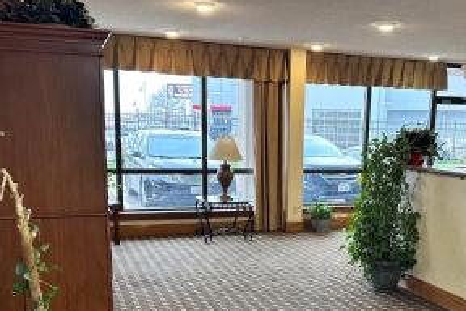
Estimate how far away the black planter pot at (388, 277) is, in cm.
528.9
